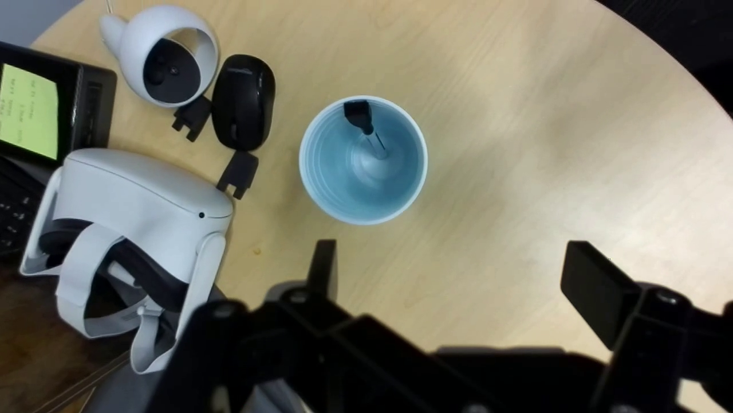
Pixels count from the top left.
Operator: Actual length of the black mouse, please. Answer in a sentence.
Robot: Measured end to end, the black mouse is approximately 9.3 cm.
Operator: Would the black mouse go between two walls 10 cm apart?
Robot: Yes
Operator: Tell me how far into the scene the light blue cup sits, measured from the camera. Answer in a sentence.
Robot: Measured from the camera, the light blue cup is 41.9 cm away.
